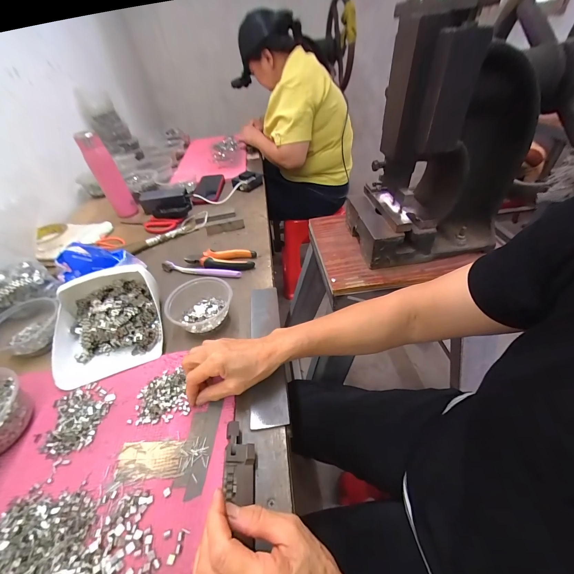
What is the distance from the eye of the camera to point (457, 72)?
0.38m

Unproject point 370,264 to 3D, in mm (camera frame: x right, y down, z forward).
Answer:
(181, -48, 573)

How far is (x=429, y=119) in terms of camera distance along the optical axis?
1.394ft

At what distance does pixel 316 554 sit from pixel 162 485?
0.573 feet

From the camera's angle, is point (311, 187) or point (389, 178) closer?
point (389, 178)

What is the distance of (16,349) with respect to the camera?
1.368 ft

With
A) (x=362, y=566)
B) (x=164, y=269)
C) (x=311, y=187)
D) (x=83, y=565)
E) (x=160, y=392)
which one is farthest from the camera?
(x=311, y=187)

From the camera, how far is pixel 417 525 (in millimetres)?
334

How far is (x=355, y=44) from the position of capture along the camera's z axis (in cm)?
124.8

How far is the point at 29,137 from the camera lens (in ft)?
2.34

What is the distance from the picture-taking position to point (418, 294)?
358 millimetres

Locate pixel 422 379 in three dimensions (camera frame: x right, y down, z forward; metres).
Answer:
(0.510, 0.348, 0.999)

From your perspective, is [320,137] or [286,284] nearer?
[320,137]

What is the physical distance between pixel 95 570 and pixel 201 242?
1.821 feet

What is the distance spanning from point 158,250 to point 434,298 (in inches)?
23.47

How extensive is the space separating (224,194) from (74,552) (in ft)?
2.71

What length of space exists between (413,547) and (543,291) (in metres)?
0.46

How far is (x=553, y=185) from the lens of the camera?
483mm

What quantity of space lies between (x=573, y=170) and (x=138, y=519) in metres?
0.77

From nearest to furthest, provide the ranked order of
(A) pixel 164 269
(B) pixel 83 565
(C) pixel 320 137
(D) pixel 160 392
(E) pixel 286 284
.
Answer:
(B) pixel 83 565, (D) pixel 160 392, (A) pixel 164 269, (C) pixel 320 137, (E) pixel 286 284

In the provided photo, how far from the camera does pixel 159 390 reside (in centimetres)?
36.0

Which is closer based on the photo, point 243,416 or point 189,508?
point 189,508

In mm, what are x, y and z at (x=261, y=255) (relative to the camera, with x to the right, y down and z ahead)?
(-57, -70, 597)
